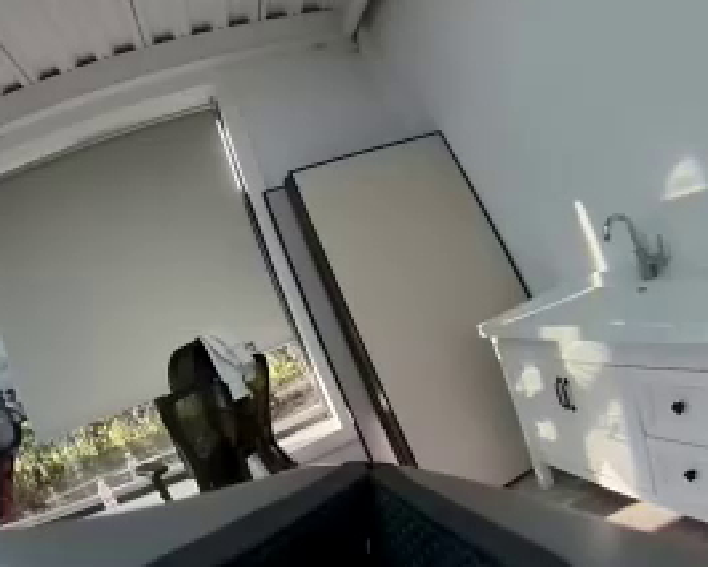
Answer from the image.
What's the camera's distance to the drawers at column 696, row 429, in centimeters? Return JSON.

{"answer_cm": 82}

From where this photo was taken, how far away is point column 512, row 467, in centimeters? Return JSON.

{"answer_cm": 176}

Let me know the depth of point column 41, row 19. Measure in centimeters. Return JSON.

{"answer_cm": 156}

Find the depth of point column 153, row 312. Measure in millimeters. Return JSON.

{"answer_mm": 2300}

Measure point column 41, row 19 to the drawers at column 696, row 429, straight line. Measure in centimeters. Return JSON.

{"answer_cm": 314}

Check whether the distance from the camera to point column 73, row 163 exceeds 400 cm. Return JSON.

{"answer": false}

